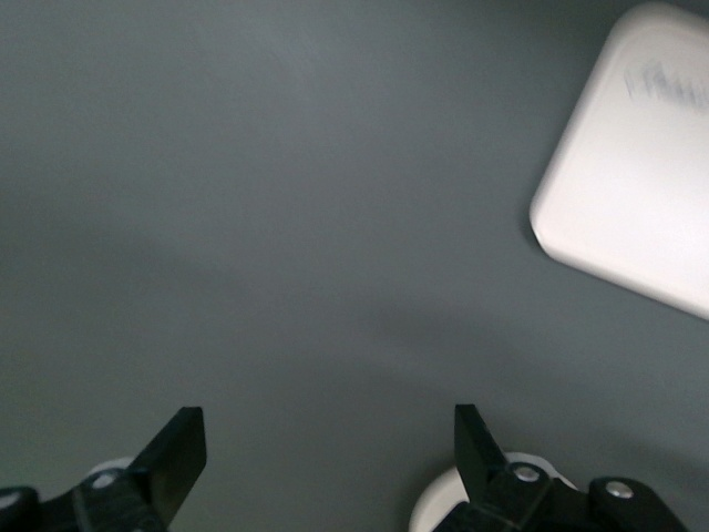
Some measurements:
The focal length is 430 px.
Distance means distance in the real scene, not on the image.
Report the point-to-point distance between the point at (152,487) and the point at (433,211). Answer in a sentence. The distance is about 35.2 centimetres.
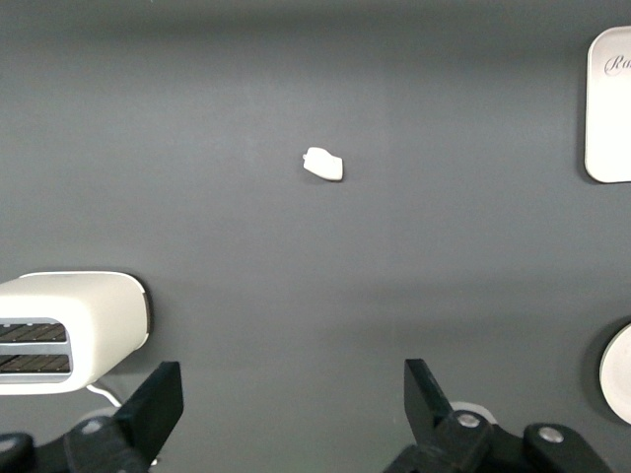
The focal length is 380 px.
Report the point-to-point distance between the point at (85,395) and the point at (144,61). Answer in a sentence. The distance is about 57.1 centimetres.
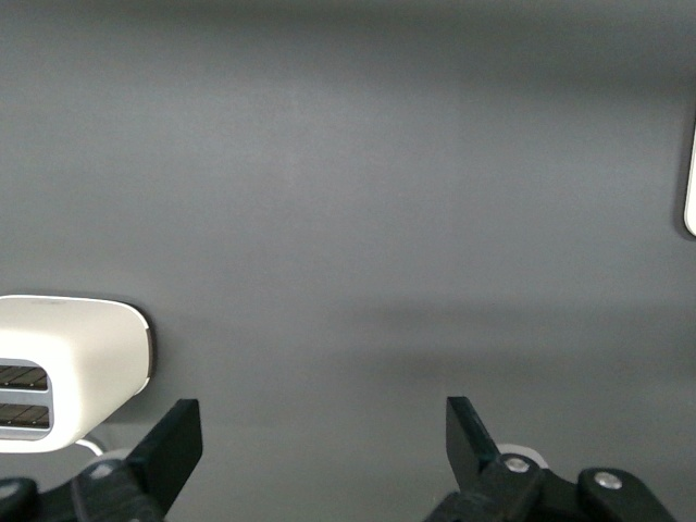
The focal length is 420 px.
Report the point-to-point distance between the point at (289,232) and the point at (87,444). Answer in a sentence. The distance is about 42.1 centimetres.
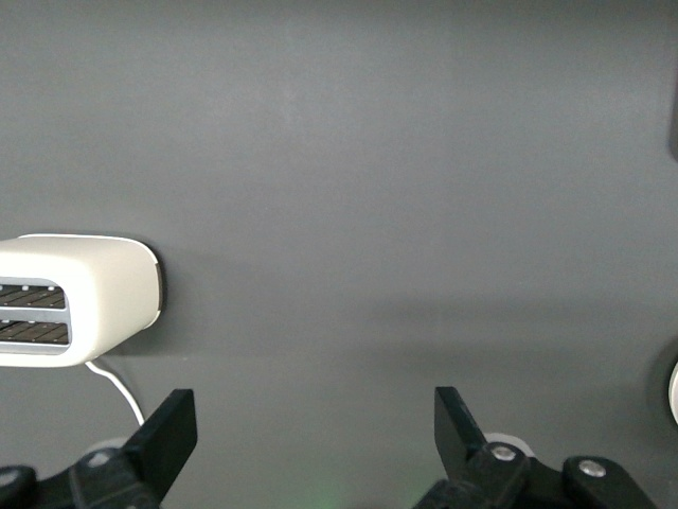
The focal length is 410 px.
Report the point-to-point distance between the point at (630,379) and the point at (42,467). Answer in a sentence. The distance is about 92.8 centimetres.
